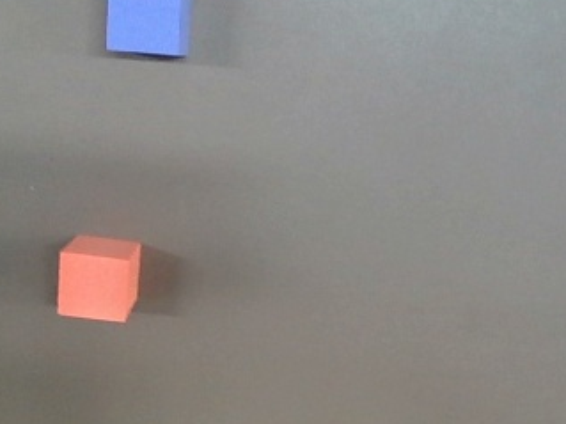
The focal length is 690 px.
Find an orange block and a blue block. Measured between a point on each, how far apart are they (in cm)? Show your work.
Orange block: pixel (100, 268), depth ≈ 61.5 cm
Blue block: pixel (148, 7), depth ≈ 55.8 cm
Offset across the image ≈ 22.2 cm
Depth offset = 61.5 − 55.8 = 5.7 cm
Total distance = √(offset across the image² + depth offset²) = √(22.2² + 5.7²) = 22.9 cm
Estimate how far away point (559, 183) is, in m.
0.647
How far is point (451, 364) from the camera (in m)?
0.699
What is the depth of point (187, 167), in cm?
65.2
